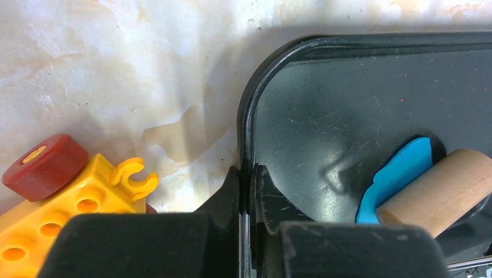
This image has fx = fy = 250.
Input: Were the photo reflected across its horizontal midline, where would the roller end up, right or left?
Output: right
Input: If a curtain were drawn across the photo starting from the left edge, would the roller be hidden before the centre is?
Output: no
